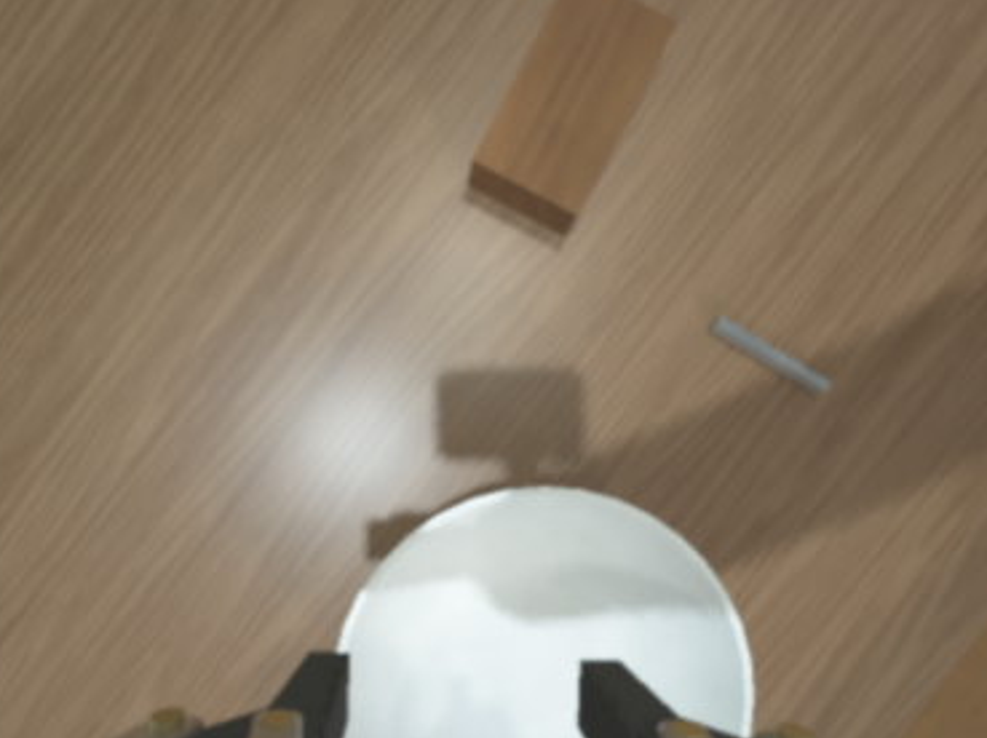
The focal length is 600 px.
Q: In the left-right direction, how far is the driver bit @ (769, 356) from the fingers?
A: 15.4cm right
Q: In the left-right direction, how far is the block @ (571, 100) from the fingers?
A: 5.6cm right
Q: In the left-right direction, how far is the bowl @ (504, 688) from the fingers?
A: 3.1cm right
